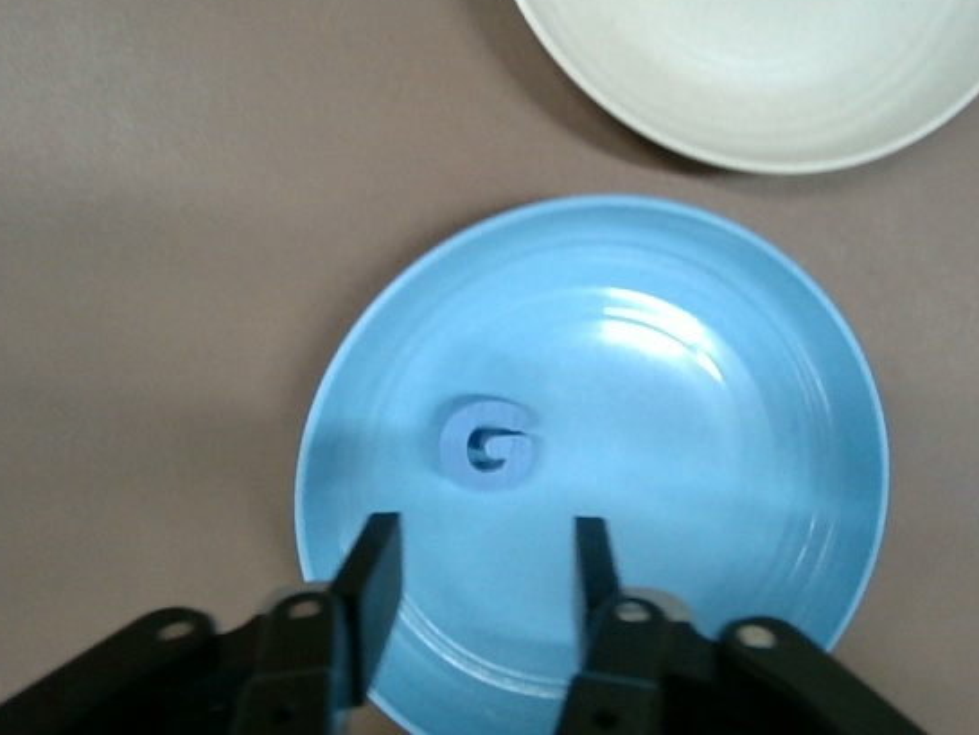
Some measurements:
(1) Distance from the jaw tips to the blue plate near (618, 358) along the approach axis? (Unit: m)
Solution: Close to 0.081 m.
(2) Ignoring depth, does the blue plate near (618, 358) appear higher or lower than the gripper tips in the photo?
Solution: The blue plate near (618, 358) is higher in the photo.
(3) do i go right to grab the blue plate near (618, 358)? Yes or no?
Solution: Yes
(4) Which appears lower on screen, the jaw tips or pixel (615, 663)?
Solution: In the image, pixel (615, 663) appears lower than the jaw tips.
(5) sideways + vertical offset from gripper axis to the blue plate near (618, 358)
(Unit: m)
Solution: You'd move 0.041 m to the right and 0.039 m up.
